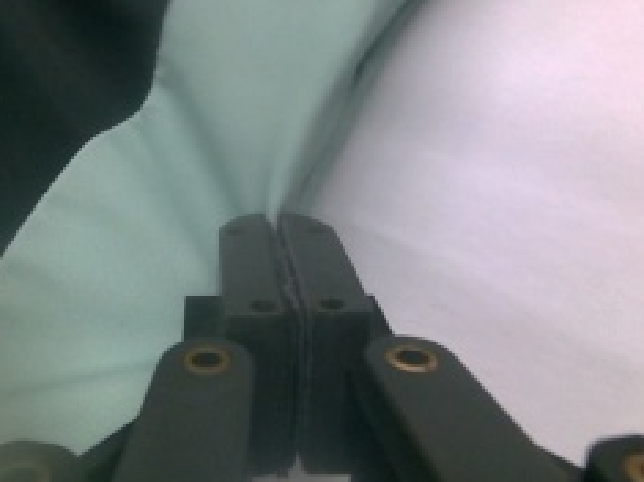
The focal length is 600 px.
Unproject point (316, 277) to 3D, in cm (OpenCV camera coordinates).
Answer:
(-0.1, 0.5, 8.5)

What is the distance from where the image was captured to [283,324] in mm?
77

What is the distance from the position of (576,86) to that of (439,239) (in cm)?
5.4

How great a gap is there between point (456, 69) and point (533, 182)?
0.036m

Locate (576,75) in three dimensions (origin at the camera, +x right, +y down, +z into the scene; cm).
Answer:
(5.9, -4.0, 15.3)

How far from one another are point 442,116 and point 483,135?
1.0 centimetres

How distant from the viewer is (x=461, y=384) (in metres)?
0.068

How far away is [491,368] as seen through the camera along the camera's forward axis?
11.8cm

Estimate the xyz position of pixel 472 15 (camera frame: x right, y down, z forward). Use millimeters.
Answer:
(38, -59, 163)

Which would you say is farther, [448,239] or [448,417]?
[448,239]

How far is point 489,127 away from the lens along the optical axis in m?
0.145

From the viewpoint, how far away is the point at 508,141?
0.143 meters

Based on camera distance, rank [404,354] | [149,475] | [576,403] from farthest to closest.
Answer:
1. [576,403]
2. [404,354]
3. [149,475]

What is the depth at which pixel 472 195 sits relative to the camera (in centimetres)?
13.6

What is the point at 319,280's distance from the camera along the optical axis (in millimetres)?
85

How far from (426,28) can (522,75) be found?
2.6 centimetres

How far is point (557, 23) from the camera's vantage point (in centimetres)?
16.1

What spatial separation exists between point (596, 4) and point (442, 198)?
7.3 centimetres

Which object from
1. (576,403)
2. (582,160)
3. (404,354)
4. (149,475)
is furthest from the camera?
(582,160)

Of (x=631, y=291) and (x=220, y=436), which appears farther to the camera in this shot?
(x=631, y=291)

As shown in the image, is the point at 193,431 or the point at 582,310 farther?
the point at 582,310

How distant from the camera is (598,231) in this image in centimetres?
13.2

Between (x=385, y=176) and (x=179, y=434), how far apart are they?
9.2 cm
